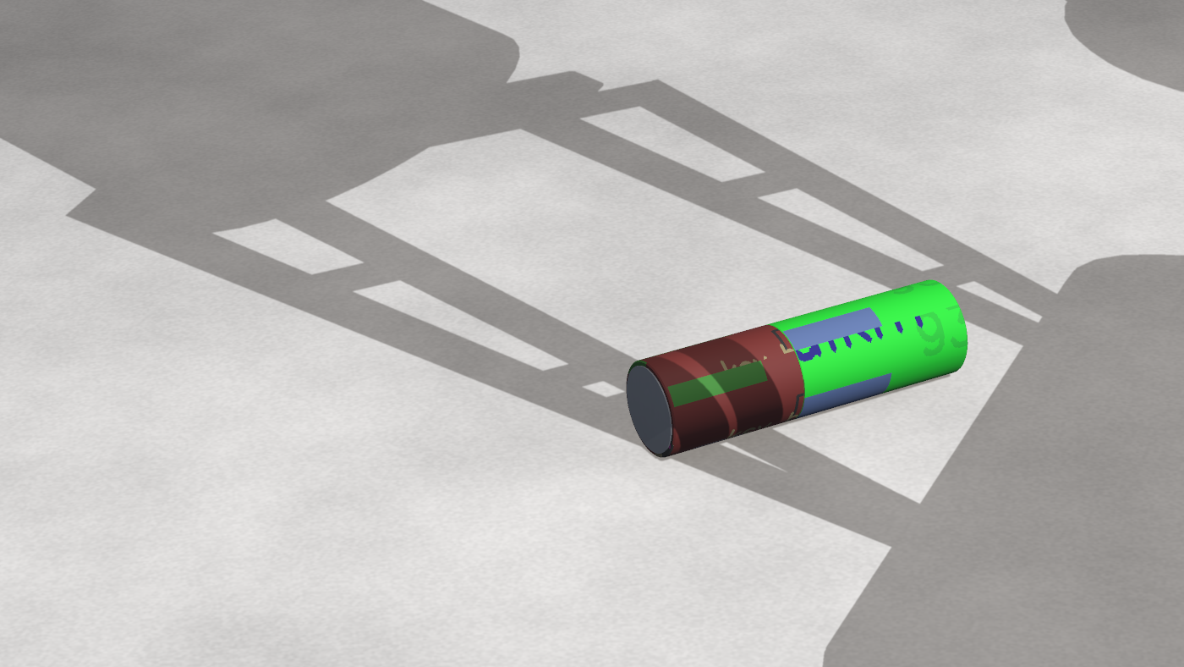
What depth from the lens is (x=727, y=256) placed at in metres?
0.487

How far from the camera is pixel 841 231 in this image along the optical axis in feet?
1.619

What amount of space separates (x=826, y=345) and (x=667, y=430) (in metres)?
0.027

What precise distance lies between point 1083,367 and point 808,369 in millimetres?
47

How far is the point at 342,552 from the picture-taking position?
0.406 meters

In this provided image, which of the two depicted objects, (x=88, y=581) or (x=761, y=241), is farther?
(x=761, y=241)

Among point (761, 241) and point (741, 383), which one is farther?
point (761, 241)

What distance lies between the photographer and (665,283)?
18.83 inches

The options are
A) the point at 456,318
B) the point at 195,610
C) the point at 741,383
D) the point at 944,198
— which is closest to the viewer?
the point at 195,610

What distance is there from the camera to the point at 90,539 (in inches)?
16.21

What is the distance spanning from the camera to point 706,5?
1.945 ft

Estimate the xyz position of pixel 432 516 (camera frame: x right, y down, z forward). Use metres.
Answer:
(-0.022, 0.025, 0.414)

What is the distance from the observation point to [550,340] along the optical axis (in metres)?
0.461

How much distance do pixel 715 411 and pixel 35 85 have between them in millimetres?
200

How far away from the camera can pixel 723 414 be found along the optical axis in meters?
0.422

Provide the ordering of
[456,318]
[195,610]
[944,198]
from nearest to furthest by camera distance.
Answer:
1. [195,610]
2. [456,318]
3. [944,198]

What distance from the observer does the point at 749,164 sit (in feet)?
1.707

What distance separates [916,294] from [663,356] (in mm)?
41

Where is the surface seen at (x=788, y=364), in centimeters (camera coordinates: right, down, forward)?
(2.8, 0.4, 42.6)

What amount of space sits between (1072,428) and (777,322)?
4.5 cm

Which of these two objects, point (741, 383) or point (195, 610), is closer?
point (195, 610)

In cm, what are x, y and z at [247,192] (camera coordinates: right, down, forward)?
(-6.0, -2.4, 51.8)

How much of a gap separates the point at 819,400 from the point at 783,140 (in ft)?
0.358
